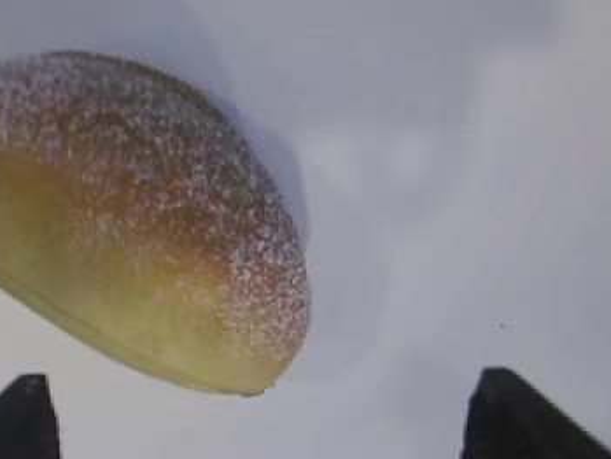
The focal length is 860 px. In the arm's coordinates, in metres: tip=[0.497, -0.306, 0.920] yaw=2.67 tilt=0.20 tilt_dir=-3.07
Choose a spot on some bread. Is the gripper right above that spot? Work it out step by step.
Bread: pixel (83, 179)
Going straight down, the gripper lands at: (198, 237)
Error right in the image ≈ -0.022 m
Error up in the image ≈ 0.013 m
Image right, in the arm's axes = (cos(yaw), sin(yaw)) = (cos(2.67), sin(2.67)) = (-0.891, 0.454)
Image up, in the arm's axes = (-sin(yaw), cos(yaw)) = (-0.454, -0.891)
Move = error right × image right + error up × image up = -0.022 × (-0.891, 0.454) + 0.013 × (-0.454, -0.891) = (0.014, -0.022) m
Goal = tip + move = (0.497, -0.306) + (0.014, -0.022) = (0.511, -0.328) m
Distance to move = √(0.014² + (-0.022)²) = 0.026 m
Lined up (within 0.02 m)? 0.026 ≥ 0.02, so no
